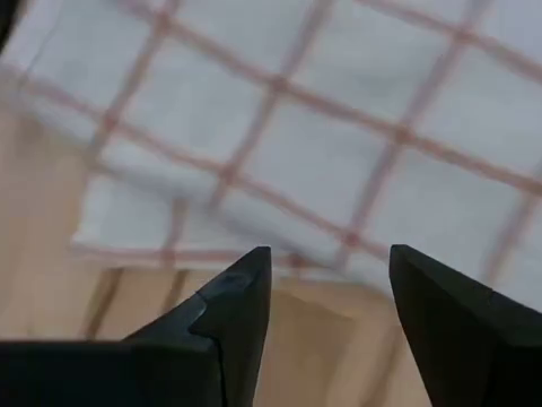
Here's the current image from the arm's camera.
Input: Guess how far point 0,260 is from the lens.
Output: 201 mm.
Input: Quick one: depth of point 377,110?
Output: 183 mm.
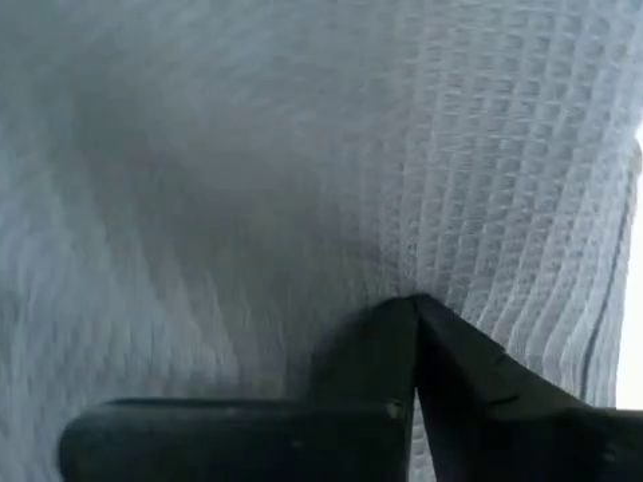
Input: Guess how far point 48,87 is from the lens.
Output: 84 mm.
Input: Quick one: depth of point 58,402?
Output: 102 mm.
